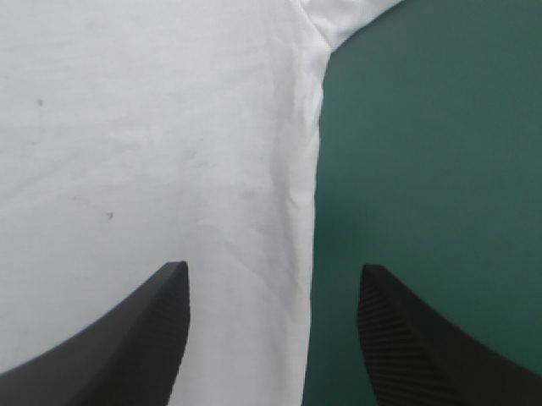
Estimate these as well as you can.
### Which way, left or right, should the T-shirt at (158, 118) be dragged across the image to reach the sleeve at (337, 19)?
right

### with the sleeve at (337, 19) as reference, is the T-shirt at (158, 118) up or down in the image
down

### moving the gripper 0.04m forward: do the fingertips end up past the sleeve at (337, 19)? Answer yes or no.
No

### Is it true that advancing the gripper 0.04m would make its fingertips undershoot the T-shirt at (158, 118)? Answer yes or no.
Yes

